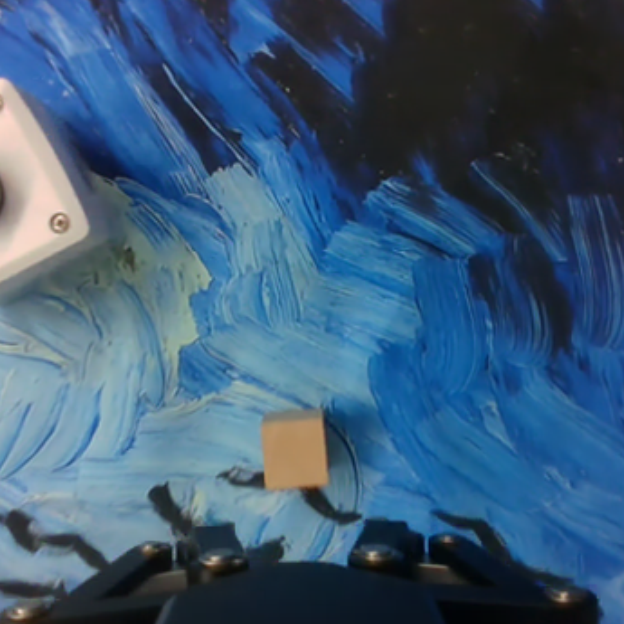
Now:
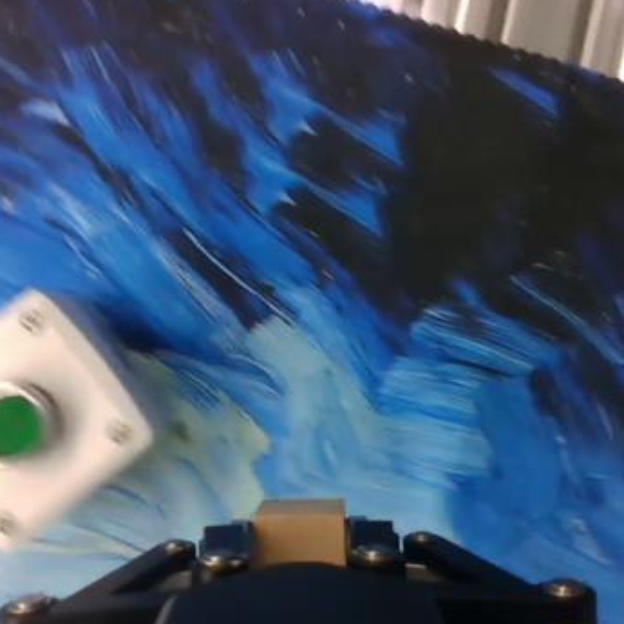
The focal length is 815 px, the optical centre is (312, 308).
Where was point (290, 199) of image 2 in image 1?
[269, 52]
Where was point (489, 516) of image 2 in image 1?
[409, 386]
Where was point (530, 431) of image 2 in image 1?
[463, 312]
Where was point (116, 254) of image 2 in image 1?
[92, 76]
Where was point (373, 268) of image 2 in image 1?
[338, 131]
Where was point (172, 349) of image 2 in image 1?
[133, 179]
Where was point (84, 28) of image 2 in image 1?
out of view
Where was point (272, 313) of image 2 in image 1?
[234, 159]
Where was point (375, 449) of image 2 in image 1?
[311, 305]
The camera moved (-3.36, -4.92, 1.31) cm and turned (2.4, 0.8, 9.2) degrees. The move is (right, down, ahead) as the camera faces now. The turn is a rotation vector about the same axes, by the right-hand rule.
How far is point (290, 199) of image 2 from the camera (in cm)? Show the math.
In image 1: (269, 52)
Lens distortion: small
Corrected for the turn = (269, 52) rotated by (-2.4, -0.8, -9.2) degrees = (221, 100)
Disparity in y = 100 − 199 = -99 px
Pixels from centre = 100 − 308 = -208 px
Depth = (focal length × move down − pixels from centre × move ahead) / disparity = (815 × (-4.92) − (-208) × 1.31) / (-99) = (-4009.8 − (-272.48)) / (-99) = -3737.32 / (-99) = 37.8 cm
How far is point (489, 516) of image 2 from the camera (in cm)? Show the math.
In image 1: (409, 386)
Lens distortion: small
Corrected for the turn = (409, 386) rotated by (-2.4, -0.8, -9.2) degrees = (412, 405)
Disparity in y = 405 − 516 = -111 px
Pixels from centre = 405 − 308 = 97 px
Depth = (focal length × move down − pixels from centre × move ahead) / disparity = (815 × (-4.92) − 97 × 1.31) / (-111) = (-4009.8 − 127.07) / (-111) = -4136.87 / (-111) = 37.3 cm
